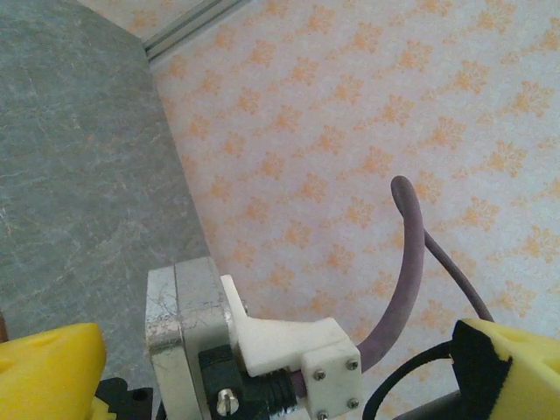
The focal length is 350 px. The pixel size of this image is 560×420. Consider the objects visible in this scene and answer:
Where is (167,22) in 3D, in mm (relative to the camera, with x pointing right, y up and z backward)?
(-221, 386, -699)

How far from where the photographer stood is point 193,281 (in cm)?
10.8

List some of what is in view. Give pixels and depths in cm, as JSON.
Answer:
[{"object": "metal-and-white bracket", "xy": [188, 306], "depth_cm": 9.5}]

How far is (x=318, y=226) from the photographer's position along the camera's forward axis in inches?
25.52

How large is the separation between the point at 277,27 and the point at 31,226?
53.8cm

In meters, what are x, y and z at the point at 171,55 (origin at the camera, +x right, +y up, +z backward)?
(-0.226, 0.336, -0.740)

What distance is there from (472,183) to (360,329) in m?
0.32

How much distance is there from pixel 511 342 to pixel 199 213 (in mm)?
693

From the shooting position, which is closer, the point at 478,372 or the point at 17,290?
the point at 478,372

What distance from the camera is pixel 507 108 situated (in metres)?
0.53

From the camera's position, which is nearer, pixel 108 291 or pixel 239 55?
pixel 108 291

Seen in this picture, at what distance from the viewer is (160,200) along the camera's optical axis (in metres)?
0.58

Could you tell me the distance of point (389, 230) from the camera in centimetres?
60.4

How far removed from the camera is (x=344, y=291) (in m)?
0.64

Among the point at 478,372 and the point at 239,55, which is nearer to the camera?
the point at 478,372

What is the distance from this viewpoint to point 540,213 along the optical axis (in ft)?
1.72

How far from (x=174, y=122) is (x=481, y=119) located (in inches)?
22.94

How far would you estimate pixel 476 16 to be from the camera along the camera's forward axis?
1.781 ft
